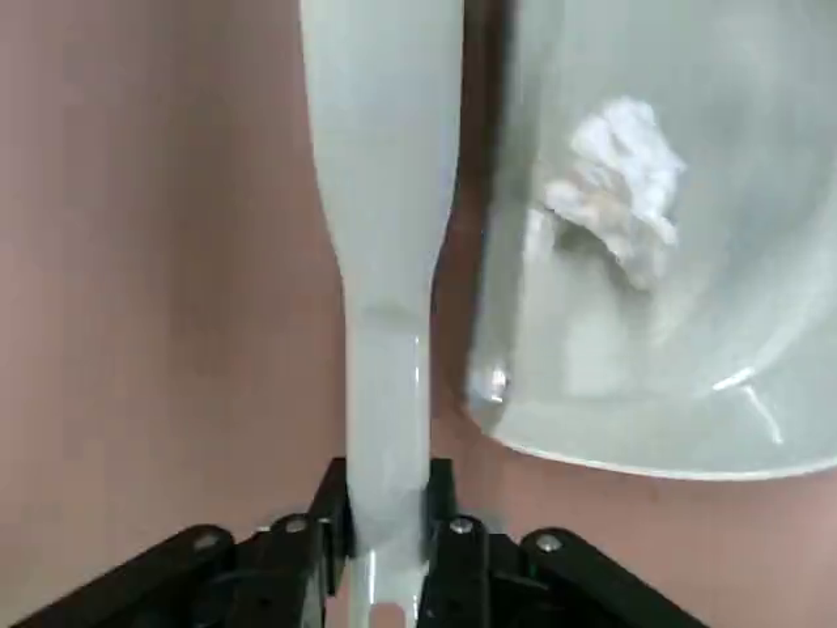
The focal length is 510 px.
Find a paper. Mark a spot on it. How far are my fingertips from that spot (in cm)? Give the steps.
Where the fingertips would meet: at (393, 486), depth: about 15.6 cm
Paper: at (620, 186), depth: about 17.4 cm
Ahead = object depth - fingertip depth = 17.4 - 15.6 = 1.8 cm
Right of the fingertips: about 7.7 cm
Down from the fingertips: about -9.7 cm
Total distance = sqrt(ahead^2 + right^2 + down^2) = sqrt(1.8^2 + 7.7^2 + (-9.7)^2) = 12.5 cm
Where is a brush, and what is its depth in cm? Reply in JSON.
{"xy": [385, 170], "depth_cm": 11.2}
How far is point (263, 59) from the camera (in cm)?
20.3
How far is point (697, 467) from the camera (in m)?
0.20
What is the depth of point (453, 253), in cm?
19.2
